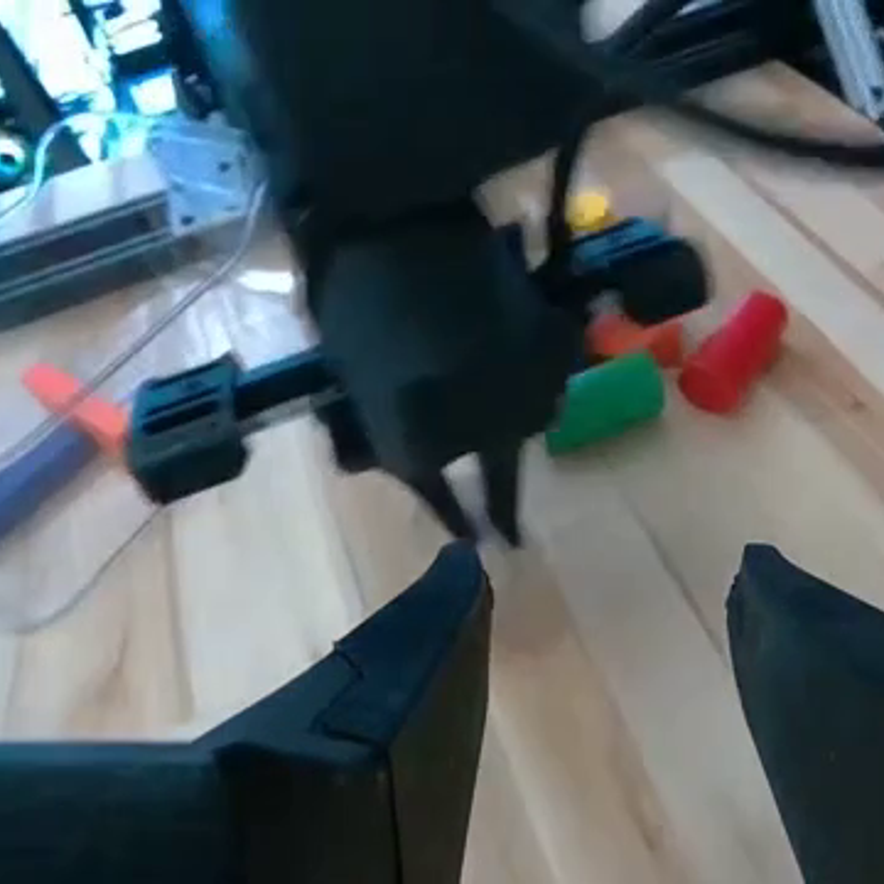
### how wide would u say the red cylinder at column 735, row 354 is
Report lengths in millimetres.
29 mm

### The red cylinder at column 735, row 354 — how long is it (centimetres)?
6.7 cm

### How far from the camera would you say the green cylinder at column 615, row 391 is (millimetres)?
364 mm

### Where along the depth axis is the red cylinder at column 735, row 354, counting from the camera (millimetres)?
368 mm

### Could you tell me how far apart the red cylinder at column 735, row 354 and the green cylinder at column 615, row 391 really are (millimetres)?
59 mm

